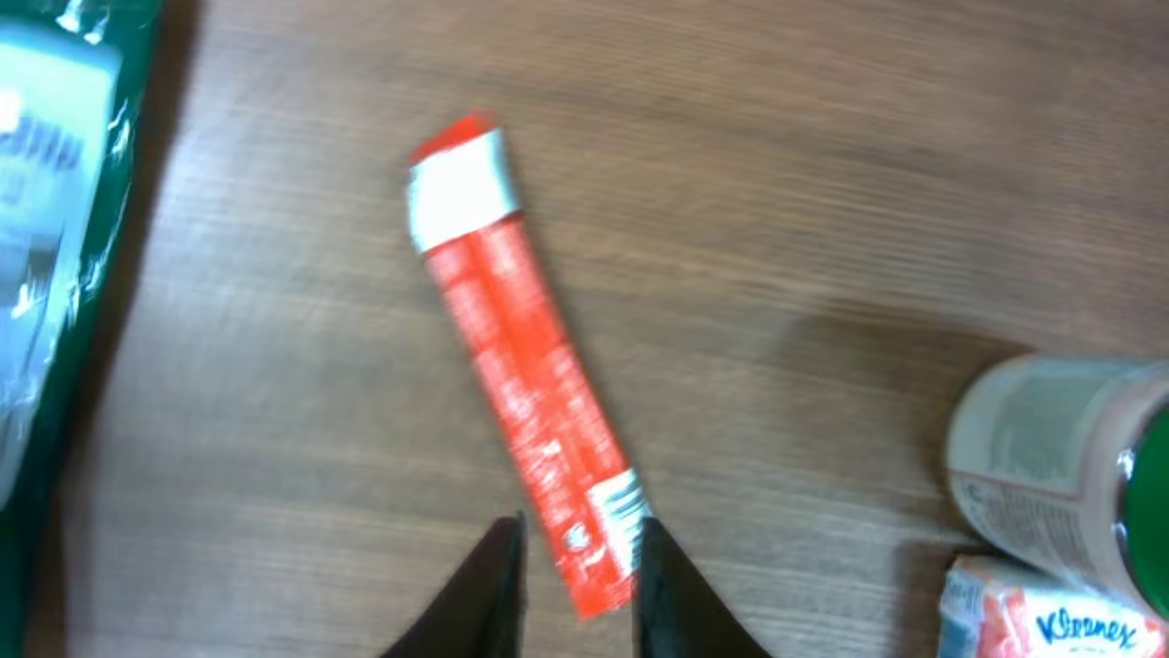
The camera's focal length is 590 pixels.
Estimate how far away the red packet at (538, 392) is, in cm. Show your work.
Real size ≈ 15.1 cm
Endpoints: (436, 135), (623, 604)
Size in pixels = √((623 - 436)² + (604 - 135)²) = 505 px
Distance from the camera = focal length × real size / size in pixels = 590 × 15.1 / 505 = 17.6 cm
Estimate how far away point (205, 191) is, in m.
0.17
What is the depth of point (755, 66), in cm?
18.9
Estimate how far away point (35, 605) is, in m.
0.17
